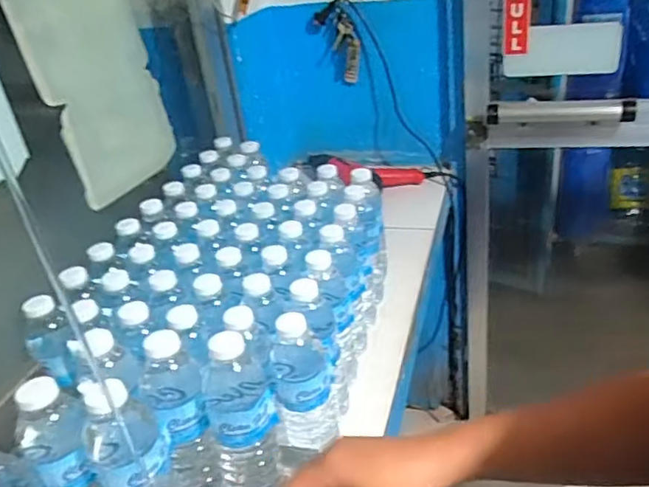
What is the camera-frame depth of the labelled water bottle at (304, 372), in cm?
62.7
